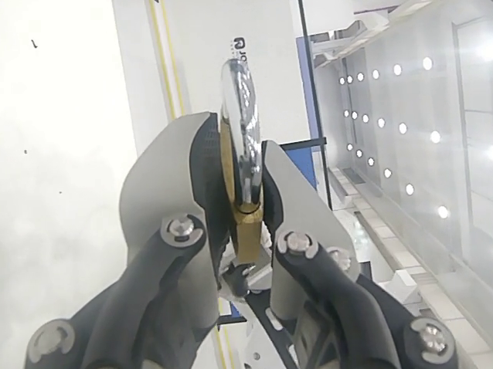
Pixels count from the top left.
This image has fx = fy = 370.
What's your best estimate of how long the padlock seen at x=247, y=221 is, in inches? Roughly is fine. 3 inches
